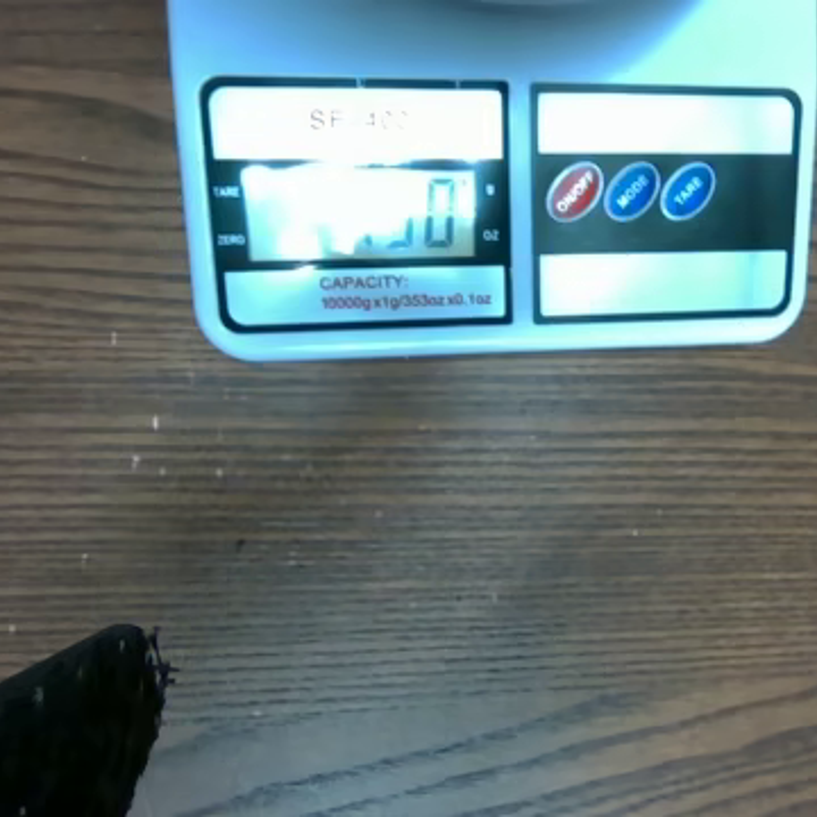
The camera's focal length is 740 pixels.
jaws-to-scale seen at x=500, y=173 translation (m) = 0.004 to the left, 0.046 up, 0.111 forward
